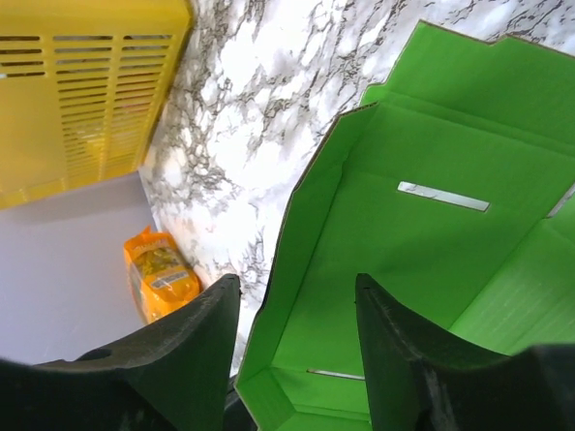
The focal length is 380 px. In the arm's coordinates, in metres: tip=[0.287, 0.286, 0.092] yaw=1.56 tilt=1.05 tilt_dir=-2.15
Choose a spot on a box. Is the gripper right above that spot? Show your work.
Box: pixel (429, 187)
Spot straight below the gripper: (328, 272)
Error right in the image ≈ 0.027 m
Error up in the image ≈ 0.038 m
Image right, in the arm's axes = (cos(yaw), sin(yaw)) = (cos(1.56), sin(1.56)) = (0.011, 1.000)
Image up, in the arm's axes = (-sin(yaw), cos(yaw)) = (-1.000, 0.011)
Move = error right · image right + error up · image up = 0.027 · (0.011, 1.000) + 0.038 · (-1.000, 0.011) = (-0.038, 0.027) m
Goal = tip + move = (0.287, 0.286) + (-0.038, 0.027) = (0.249, 0.313) m
Distance to move = √((-0.038)² + 0.027²) = 0.047 m
Lined up (within 0.02 m)? 0.047 ≥ 0.02, so no
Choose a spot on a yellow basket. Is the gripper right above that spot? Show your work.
Yellow basket: pixel (87, 64)
Spot straight below the gripper: (328, 272)
Error right in the image ≈ -0.280 m
Error up in the image ≈ 0.089 m
Image right, in the arm's axes = (cos(yaw), sin(yaw)) = (cos(1.56), sin(1.56)) = (0.011, 1.000)
Image up, in the arm's axes = (-sin(yaw), cos(yaw)) = (-1.000, 0.011)
Move = error right · image right + error up · image up = -0.280 · (0.011, 1.000) + 0.089 · (-1.000, 0.011) = (-0.092, -0.279) m
Goal = tip + move = (0.287, 0.286) + (-0.092, -0.279) = (0.195, 0.007) m
Distance to move = √((-0.092)² + (-0.279)²) = 0.294 m
Lined up (within 0.02 m)? 0.294 ≥ 0.02, so no
